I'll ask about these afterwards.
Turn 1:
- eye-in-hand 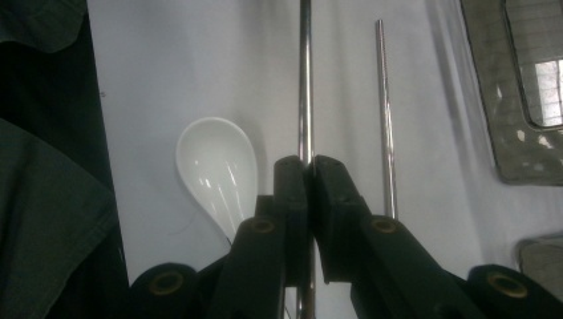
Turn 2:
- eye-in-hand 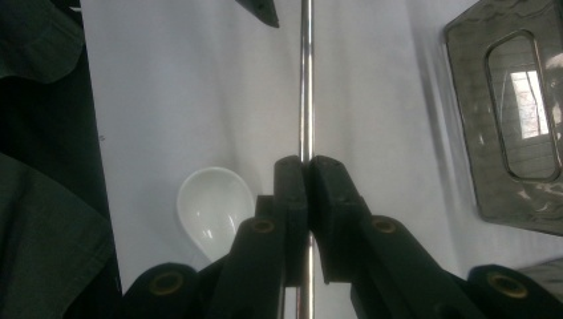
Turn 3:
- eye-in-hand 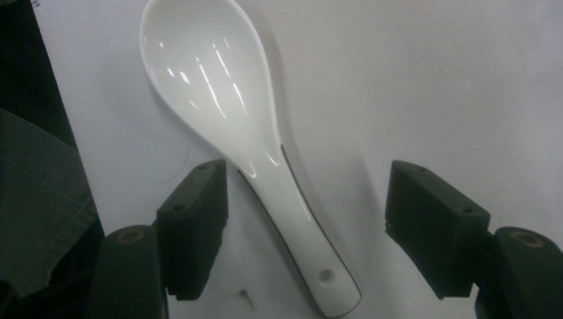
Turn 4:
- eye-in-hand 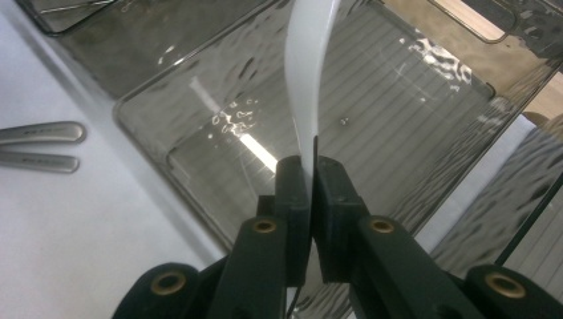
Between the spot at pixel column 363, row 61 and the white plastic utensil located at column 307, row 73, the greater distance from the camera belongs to the spot at pixel column 363, row 61.
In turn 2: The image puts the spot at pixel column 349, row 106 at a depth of 199 mm.
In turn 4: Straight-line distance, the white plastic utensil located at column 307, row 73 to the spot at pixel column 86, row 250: 201 mm.
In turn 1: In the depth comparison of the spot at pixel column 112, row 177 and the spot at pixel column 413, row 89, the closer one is the spot at pixel column 112, row 177.
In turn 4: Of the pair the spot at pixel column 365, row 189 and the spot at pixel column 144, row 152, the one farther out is the spot at pixel column 365, row 189.
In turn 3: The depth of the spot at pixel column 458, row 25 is 124 mm.
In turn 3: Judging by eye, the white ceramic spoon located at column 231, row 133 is 108 mm from the camera.
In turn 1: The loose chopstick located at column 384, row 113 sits 190 mm from the camera.
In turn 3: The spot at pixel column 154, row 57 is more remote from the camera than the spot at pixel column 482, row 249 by 39 mm.
